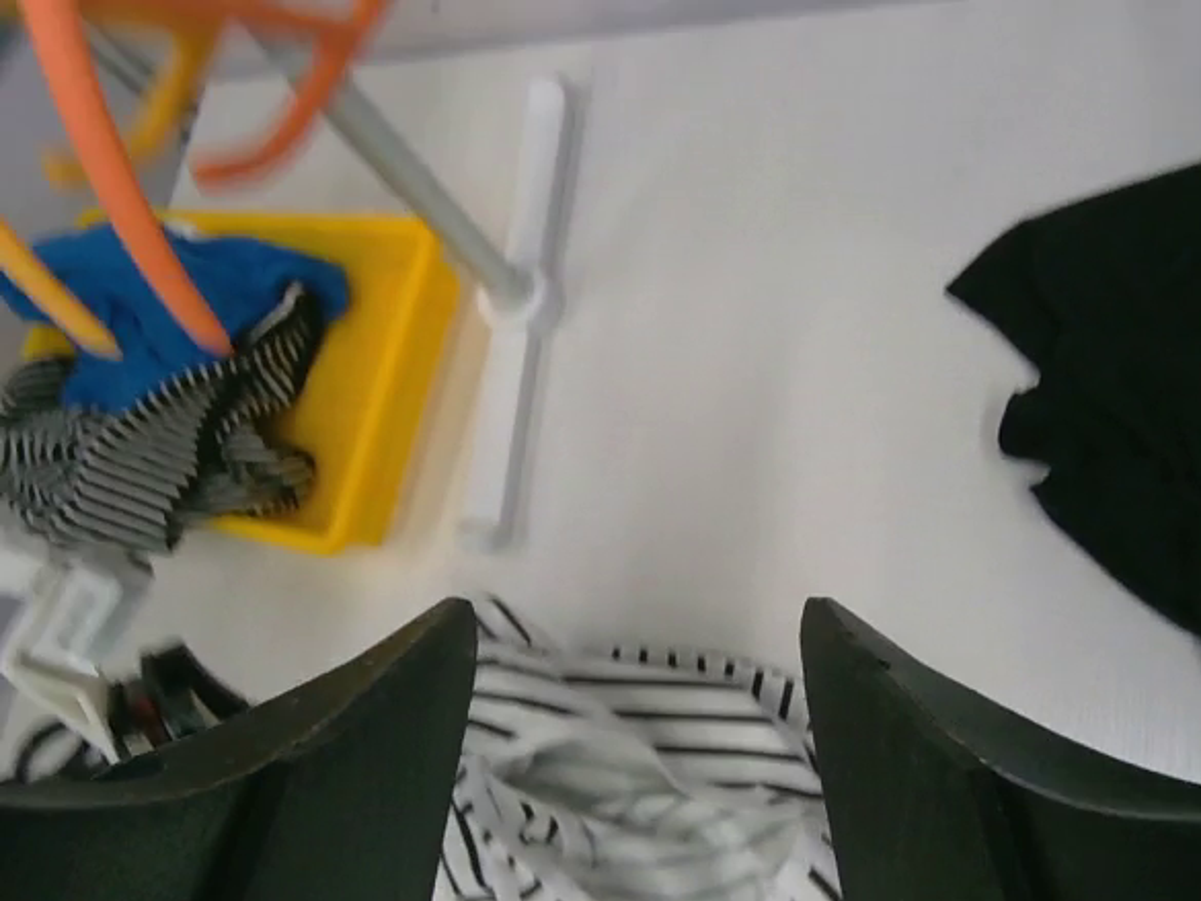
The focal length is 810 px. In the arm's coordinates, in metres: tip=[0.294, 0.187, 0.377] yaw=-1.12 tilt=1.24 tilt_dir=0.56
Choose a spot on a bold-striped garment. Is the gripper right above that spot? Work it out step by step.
Bold-striped garment: pixel (641, 815)
Going straight down, the gripper lands at: (832, 731)
Offset right in the picture ≈ -0.101 m
Offset up in the picture ≈ -0.044 m
Picture right, in the arm's axes = (cos(yaw), sin(yaw)) = (cos(-1.12), sin(-1.12)) = (0.436, -0.900)
Picture up, in the arm's axes = (-sin(yaw), cos(yaw)) = (0.900, 0.436)
Move = offset right × picture right + offset up × picture up = -0.101 × (0.436, -0.900) + (-0.044) × (0.900, 0.436) = (-0.084, 0.072) m
Target = tip + move = (0.294, 0.187) + (-0.084, 0.072) = (0.210, 0.259) m
Length of the move = √((-0.084)² + 0.072²) = 0.111 m
Lined up (within 0.02 m)? 0.111 ≥ 0.02, so no
